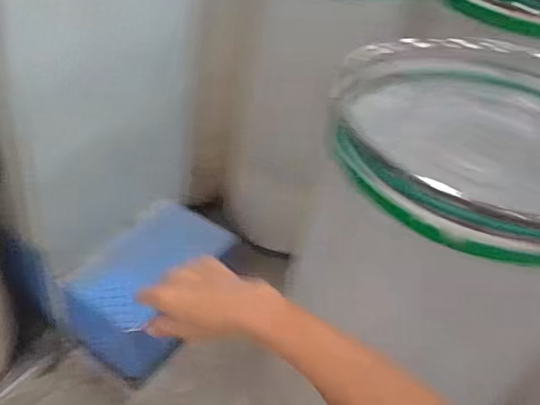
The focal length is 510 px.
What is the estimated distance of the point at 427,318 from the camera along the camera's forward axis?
97.0cm

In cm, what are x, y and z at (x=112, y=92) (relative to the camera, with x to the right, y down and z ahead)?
(-45.8, -31.4, 146.0)

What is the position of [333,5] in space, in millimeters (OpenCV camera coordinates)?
(182, -606, 1724)

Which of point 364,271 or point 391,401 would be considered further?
point 364,271

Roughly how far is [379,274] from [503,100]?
38.0cm

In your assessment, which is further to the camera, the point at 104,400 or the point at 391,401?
the point at 104,400

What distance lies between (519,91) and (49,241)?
1.18 m

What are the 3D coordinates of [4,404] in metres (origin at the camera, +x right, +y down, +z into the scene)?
(-0.780, 0.593, 1.361)

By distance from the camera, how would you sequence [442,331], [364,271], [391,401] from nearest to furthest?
[391,401]
[442,331]
[364,271]

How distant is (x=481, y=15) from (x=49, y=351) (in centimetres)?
148.2

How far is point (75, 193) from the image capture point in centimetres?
144.4

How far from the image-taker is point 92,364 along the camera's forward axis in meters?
1.45

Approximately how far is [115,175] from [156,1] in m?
0.49

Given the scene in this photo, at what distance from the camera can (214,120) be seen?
194.5 centimetres

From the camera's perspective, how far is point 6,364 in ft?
4.59

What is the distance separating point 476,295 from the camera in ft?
2.75

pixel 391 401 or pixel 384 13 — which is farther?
pixel 384 13

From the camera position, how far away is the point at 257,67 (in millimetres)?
1901

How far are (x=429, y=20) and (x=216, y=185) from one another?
35.60 inches

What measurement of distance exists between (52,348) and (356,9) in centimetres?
140.0

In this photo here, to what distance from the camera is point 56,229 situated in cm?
142.9

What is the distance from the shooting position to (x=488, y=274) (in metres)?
0.79

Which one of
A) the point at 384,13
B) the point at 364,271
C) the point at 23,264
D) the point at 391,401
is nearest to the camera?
the point at 391,401
